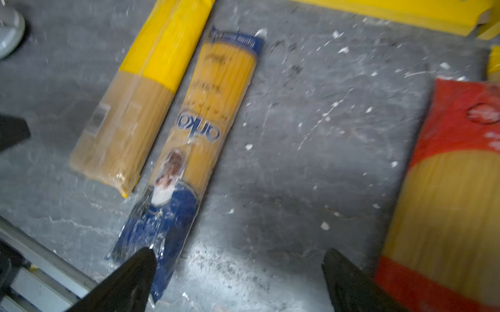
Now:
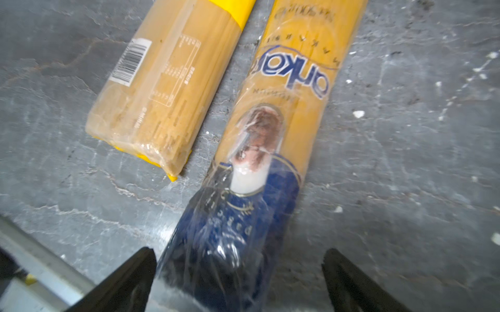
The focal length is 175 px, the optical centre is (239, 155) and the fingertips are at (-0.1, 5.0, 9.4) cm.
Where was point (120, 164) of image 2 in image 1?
[93, 187]
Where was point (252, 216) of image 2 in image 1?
[161, 217]
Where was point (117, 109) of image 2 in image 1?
[88, 152]
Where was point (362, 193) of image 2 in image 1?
[246, 200]
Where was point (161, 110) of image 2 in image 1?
[115, 152]
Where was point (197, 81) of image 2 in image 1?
[139, 131]
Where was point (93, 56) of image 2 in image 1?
[76, 110]
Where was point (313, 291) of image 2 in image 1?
[212, 264]
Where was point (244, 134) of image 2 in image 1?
[162, 167]
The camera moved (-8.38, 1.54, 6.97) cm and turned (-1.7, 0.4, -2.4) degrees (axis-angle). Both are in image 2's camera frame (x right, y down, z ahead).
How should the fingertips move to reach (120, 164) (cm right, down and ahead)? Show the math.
Same point in image 1: (93, 187)
Lens distortion: small
Corrected for the turn = (93, 187) rotated by (1.7, -0.4, 2.4) degrees = (90, 176)
Disparity in x = 90 - 120 = -30 px
Pixels from centre = 90 - 239 = -149 px
Depth = (focal length × move right - pixels from centre × move ahead) / disparity = (175 × (-8.38) - (-149) × 6.97) / (-30) = (-1466.5 - (-1038.53)) / (-30) = -427.97 / (-30) = 14.3 cm
Right of the camera = (x - centre x) × depth / focal length = (120 - 239) × 14.3 / 175 = -9.7 cm
Down from the camera = (y - centre y) × depth / focal length = (164 - 155) × 14.3 / 175 = 0.7 cm
From the fingertips = (right, down, depth) - fingertips = (-9.7, 0.7, 14.3) - (-0.1, 5.0, 9.4) = (-9.6, -4.3, 4.9) cm
If I closed now, would that point be between the fingertips? no
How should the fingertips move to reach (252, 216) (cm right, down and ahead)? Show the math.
Same point in image 1: (161, 217)
Lens distortion: small
Corrected for the turn = (161, 217) rotated by (1.7, -0.4, 2.4) degrees = (158, 208)
Disparity in x = 158 - 252 = -94 px
Pixels from centre = 158 - 239 = -81 px
Depth = (focal length × move right - pixels from centre × move ahead) / disparity = (175 × (-8.38) - (-81) × 6.97) / (-94) = (-1466.5 - (-564.57)) / (-94) = -901.93 / (-94) = 9.6 cm
Right of the camera ≈ 0.7 cm
Down from the camera ≈ 3.1 cm
From the fingertips = (right, down, depth) - fingertips = (0.7, 3.1, 9.6) - (-0.1, 5.0, 9.4) = (0.8, -1.9, 0.2) cm
If I closed now, would that point be between the fingertips? maybe
